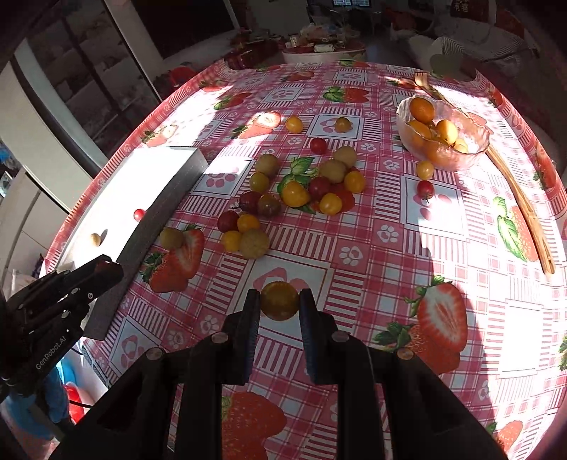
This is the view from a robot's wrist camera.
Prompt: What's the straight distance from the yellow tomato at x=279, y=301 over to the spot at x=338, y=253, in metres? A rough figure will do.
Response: 0.09 metres

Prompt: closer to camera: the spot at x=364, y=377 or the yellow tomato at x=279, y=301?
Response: The spot at x=364, y=377

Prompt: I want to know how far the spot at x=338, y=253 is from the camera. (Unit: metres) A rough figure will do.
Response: 0.18 metres

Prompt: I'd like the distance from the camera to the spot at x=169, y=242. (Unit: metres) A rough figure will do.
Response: 0.21 metres

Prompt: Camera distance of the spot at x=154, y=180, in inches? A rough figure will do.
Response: 12 inches

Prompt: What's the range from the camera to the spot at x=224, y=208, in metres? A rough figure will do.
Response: 0.24 metres

